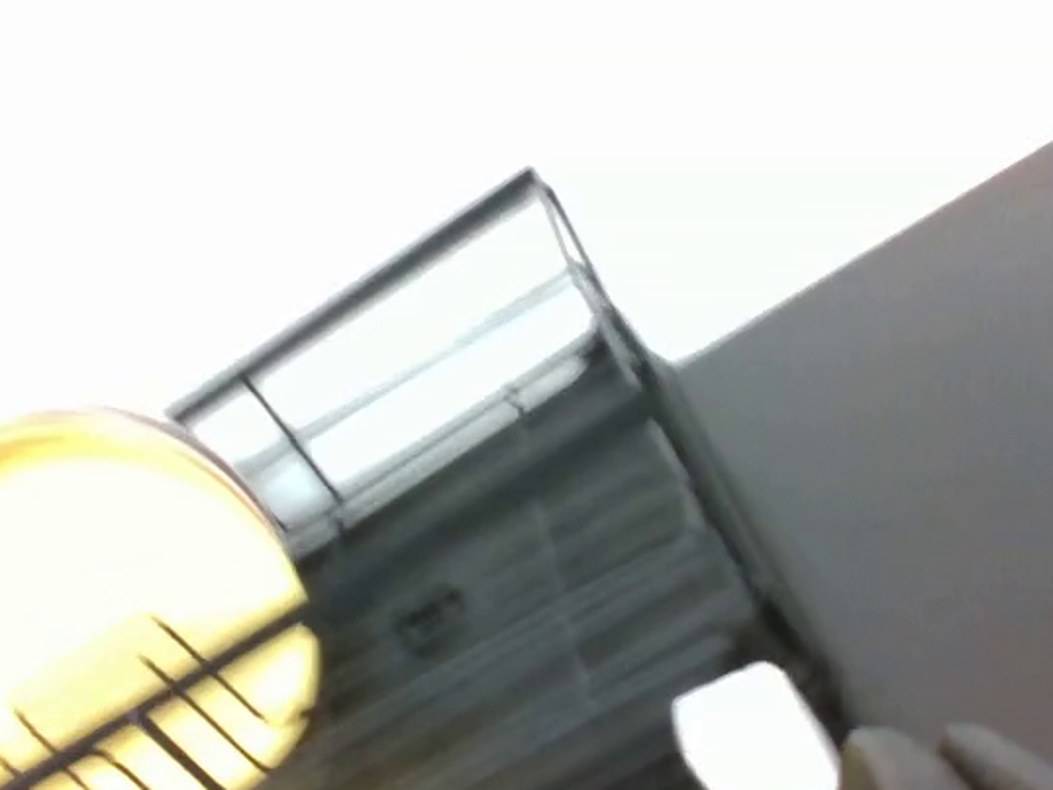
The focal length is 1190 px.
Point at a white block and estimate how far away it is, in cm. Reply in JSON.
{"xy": [757, 741], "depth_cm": 39.3}
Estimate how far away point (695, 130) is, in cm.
63.4
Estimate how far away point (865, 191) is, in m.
0.66
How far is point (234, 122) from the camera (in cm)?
60.3
